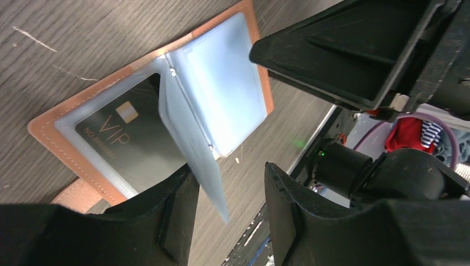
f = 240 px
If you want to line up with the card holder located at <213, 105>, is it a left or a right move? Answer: left
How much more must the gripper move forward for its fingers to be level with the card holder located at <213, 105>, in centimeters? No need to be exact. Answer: 5 cm
